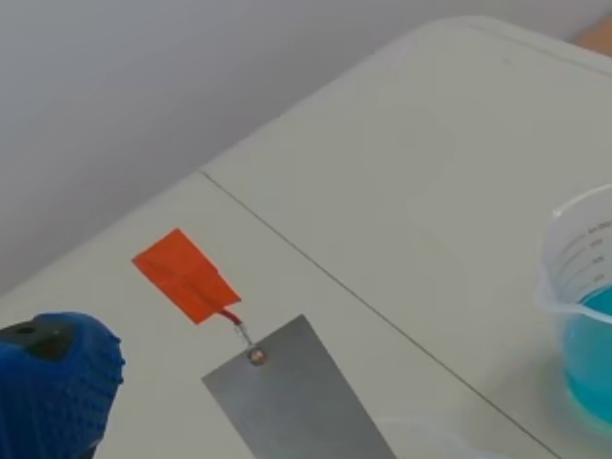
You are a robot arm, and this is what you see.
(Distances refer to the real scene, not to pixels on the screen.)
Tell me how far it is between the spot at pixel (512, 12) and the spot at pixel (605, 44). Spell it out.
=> Sixteen centimetres
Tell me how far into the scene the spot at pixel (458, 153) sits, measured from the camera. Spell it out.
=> Fifty-five centimetres
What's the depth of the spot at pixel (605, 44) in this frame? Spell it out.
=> One hundred two centimetres
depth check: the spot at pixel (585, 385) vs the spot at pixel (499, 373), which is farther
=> The spot at pixel (499, 373)
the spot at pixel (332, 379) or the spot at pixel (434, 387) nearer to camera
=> The spot at pixel (332, 379)
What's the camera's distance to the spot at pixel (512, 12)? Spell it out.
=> Ninety-four centimetres
